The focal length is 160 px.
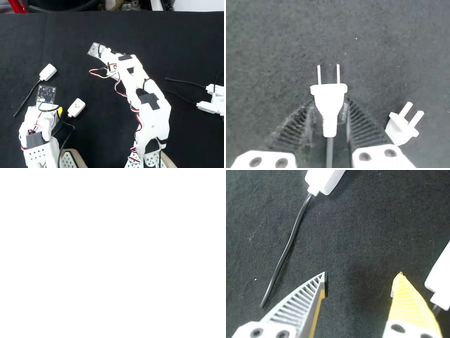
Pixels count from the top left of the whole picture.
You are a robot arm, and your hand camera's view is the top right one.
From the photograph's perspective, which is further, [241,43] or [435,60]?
[435,60]

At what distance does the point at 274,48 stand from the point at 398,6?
9.0cm

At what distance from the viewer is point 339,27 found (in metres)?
0.106

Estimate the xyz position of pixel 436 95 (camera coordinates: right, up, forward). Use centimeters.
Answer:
(8.7, -1.2, 13.8)

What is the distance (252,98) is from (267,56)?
0.029 m

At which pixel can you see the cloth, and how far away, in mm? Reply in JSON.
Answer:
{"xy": [268, 42], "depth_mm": 98}

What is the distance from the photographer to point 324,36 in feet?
0.345

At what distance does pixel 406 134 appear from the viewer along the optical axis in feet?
0.375

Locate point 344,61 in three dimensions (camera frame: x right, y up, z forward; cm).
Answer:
(0.6, 1.4, 11.2)

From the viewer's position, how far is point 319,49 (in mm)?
106

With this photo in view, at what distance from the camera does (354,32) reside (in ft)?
0.359

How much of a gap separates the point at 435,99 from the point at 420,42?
5.3cm

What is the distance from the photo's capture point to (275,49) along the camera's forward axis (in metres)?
0.100

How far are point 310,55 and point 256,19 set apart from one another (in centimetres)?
3.7

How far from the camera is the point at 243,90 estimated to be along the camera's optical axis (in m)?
0.100

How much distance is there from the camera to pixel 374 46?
4.53 inches

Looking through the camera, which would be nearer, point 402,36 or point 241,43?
point 241,43

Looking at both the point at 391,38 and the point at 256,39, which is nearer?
the point at 256,39
